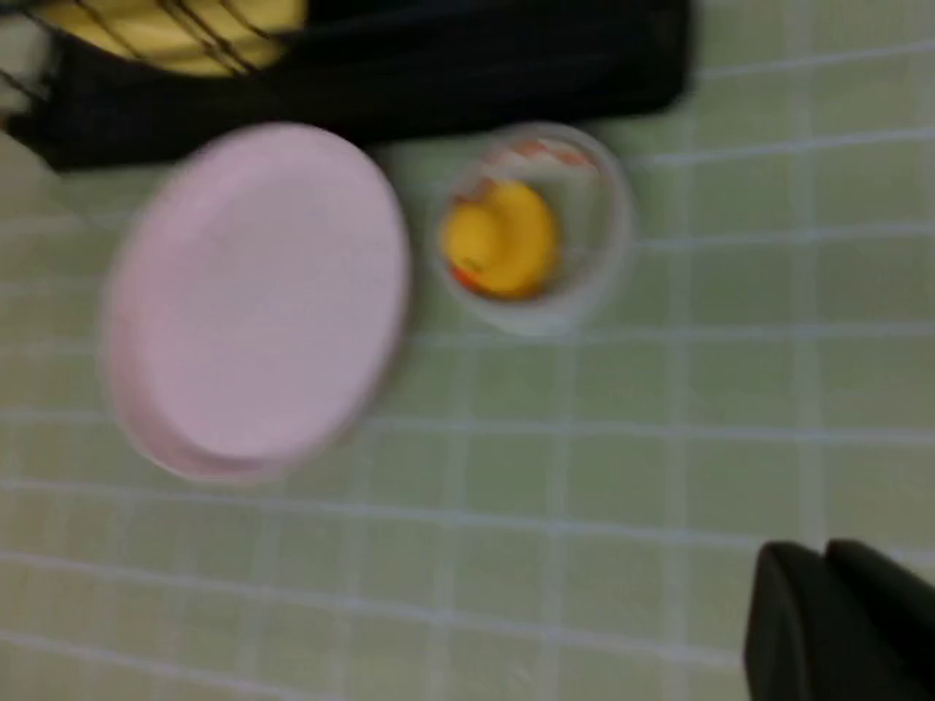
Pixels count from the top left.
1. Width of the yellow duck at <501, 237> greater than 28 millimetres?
yep
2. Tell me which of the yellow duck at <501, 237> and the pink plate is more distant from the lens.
pink plate
